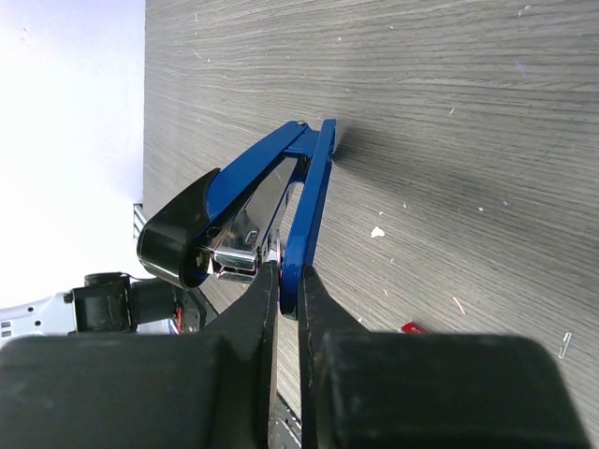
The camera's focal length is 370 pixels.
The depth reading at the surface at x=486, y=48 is 6.6 inches.
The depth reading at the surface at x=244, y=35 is 13.6 inches.
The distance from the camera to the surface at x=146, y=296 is 20.2 inches.
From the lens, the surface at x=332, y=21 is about 9.7 inches away.
